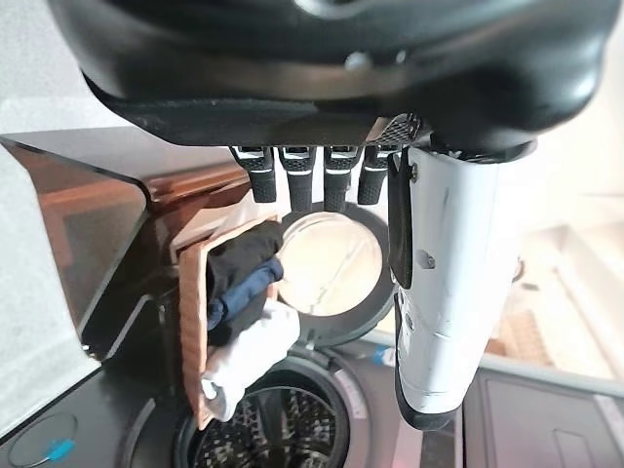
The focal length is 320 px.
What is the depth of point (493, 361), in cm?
66.5
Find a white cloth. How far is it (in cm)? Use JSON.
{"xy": [237, 365], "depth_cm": 53.8}
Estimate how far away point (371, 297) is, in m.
0.722
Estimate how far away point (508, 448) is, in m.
0.499
